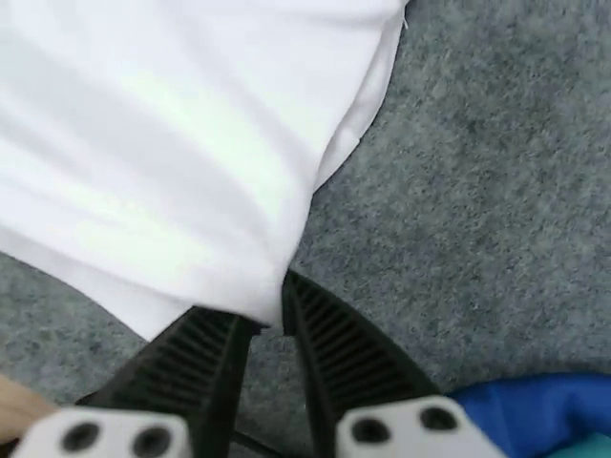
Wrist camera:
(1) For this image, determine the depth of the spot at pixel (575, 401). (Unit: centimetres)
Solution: 20.5 cm
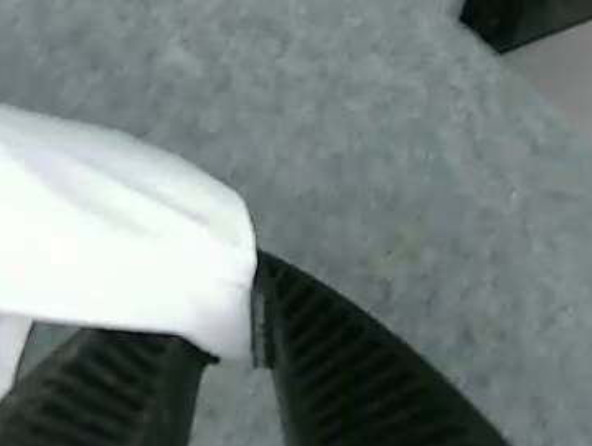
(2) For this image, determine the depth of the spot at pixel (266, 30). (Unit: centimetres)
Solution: 29.5 cm
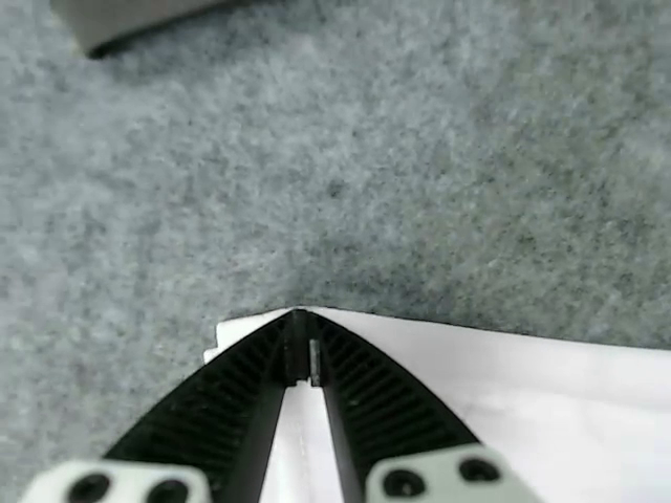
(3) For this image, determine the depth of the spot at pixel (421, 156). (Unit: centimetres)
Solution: 11.1 cm
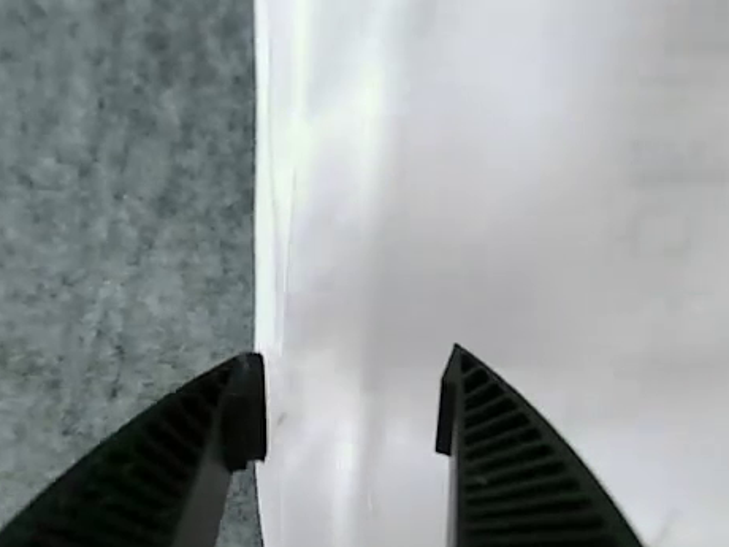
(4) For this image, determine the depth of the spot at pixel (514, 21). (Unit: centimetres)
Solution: 12.7 cm
